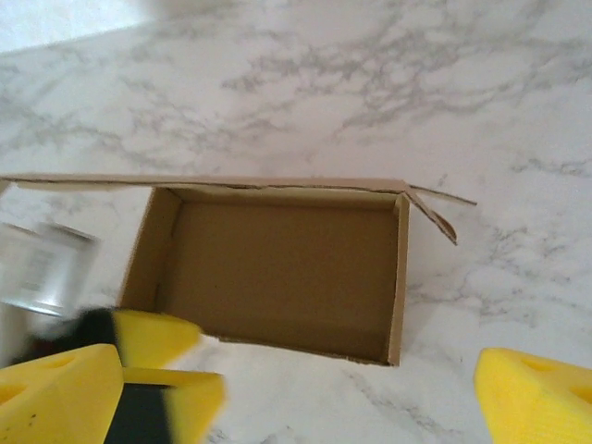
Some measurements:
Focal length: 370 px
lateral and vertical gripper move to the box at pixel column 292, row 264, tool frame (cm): left by 0.7 / down by 13.1
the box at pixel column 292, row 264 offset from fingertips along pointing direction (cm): 27.1
